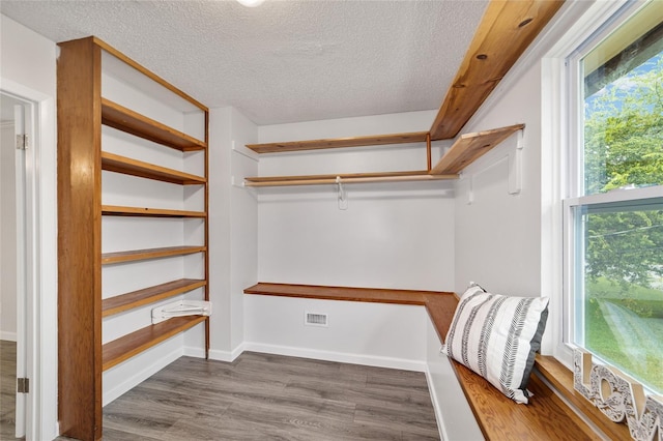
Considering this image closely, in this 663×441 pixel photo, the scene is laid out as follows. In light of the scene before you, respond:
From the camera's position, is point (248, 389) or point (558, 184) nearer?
point (558, 184)

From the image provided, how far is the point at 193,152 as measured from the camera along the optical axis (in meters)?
2.68

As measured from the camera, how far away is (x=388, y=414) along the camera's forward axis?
1.84 m

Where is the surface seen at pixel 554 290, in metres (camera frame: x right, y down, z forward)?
(0.95, 0.30, 1.12)

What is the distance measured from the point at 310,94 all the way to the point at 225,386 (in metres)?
2.57

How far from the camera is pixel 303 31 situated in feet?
5.08

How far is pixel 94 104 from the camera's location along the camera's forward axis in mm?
1594

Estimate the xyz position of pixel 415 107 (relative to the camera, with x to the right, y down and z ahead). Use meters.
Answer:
(0.83, -1.11, 2.58)

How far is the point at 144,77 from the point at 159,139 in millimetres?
515

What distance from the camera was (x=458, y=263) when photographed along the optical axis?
96.5 inches

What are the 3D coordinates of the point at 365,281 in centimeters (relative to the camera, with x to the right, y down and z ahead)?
(36, 65, 281)

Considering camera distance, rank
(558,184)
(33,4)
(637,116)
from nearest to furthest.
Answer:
(637,116) → (558,184) → (33,4)

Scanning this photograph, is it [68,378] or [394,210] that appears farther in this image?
[394,210]

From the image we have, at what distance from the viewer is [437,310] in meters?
2.12

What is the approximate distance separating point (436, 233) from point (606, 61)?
185 cm

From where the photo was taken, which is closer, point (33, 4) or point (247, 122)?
point (33, 4)

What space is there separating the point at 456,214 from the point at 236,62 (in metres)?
2.27

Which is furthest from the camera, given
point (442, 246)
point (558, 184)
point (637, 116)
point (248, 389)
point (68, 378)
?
point (442, 246)

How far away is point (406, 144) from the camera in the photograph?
108 inches

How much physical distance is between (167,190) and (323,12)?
6.81 ft

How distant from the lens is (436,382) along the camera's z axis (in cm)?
186

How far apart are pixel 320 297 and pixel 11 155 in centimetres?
358

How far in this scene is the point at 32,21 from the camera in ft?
4.80
